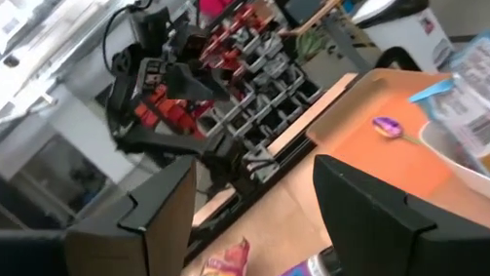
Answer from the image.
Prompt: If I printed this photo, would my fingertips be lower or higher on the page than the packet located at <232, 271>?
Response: higher

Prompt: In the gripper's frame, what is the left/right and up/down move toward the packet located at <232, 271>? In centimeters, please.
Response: 0.3 centimetres right, then 34.0 centimetres down

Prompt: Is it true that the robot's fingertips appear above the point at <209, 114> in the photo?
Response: no

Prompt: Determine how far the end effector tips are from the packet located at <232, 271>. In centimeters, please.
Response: 43.4 centimetres

